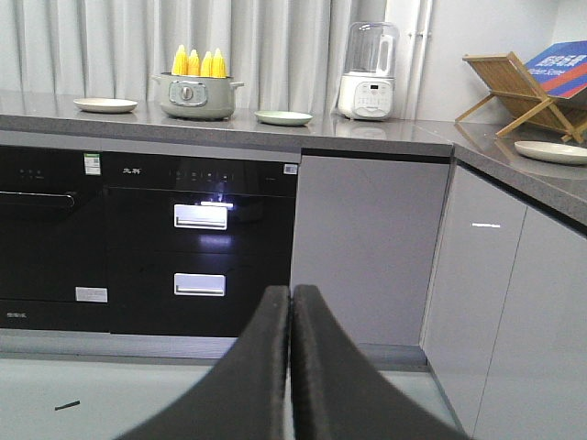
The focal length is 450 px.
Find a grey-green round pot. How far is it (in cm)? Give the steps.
Location: (190, 96)
Endpoints: (159, 94), (234, 99)
Size in the image = √((234 - 159)² + (99 - 94)²) = 75 px
Actual size ≈ 23.6 cm
Distance from the camera = focal length × actual size / size in the image = 450 × 23.6 / 75 = 141.6 cm
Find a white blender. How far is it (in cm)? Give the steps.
Location: (368, 82)
Endpoints: (363, 119), (373, 22)
Size in the image = √((373 - 363)² + (119 - 22)²) = 98 px
Actual size ≈ 36.6 cm
Distance from the camera = focal length × actual size / size in the image = 450 × 36.6 / 98 = 168.1 cm
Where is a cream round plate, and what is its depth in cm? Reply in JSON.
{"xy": [88, 104], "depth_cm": 142.6}
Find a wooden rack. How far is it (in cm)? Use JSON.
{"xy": [508, 80], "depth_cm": 161.9}
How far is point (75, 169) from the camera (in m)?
1.361
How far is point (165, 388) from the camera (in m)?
1.465
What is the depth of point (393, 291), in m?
1.533
